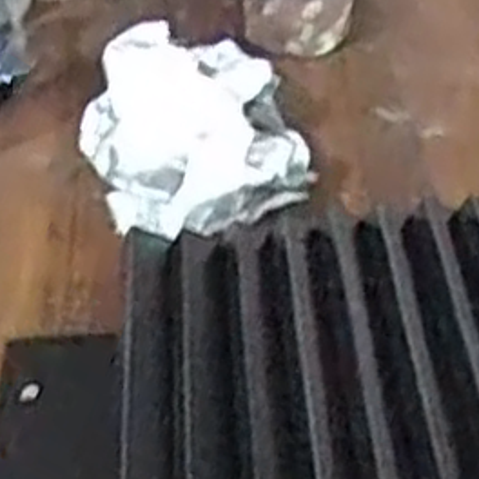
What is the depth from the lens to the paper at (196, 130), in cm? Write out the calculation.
Opposite edges: (78, 144), (308, 144)
True size across the view ~ 13.2 cm
Apparent size = 308 - 78 = 230 px
Focal length ~ 1220 px
Depth = focal length * true size / apparent size = 1220 * 13.2 / 230 = 70.0 cm
